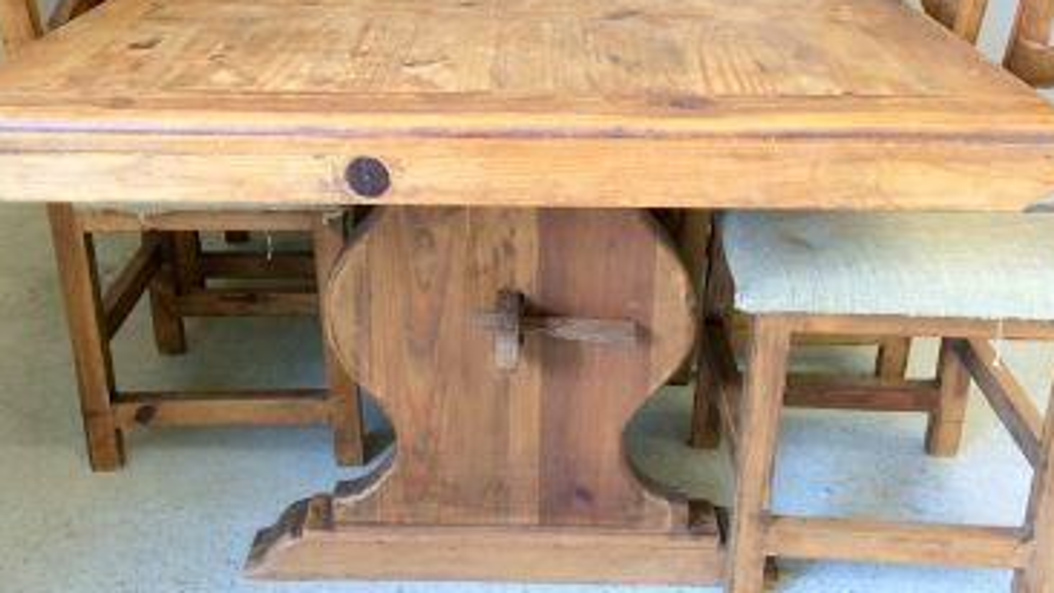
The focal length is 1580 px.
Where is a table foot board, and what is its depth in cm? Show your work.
Position in the image: (482, 554)
Opposite edges: (251, 548), (718, 559)
Size in pixels = √((718 - 251)² + (559 - 548)²) = 467 px
True size ≈ 51.2 cm
Distance = focal length · true size / size in pixels = 1580 · 51.2 / 467 = 173.2 cm
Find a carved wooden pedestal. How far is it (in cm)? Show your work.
Position in the image: (502, 404)
Opposite edges: (433, 577), (583, 214)
Size in pixels = √((583 - 433)² + (577 - 214)²) = 393 px
True size ≈ 41.9 cm
Distance = focal length · true size / size in pixels = 1580 · 41.9 / 393 = 168.5 cm
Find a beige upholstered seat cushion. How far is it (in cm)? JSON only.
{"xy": [908, 263], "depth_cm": 158.6}
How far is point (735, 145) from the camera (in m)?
1.321
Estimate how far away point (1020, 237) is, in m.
1.624
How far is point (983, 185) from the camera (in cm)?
132.9
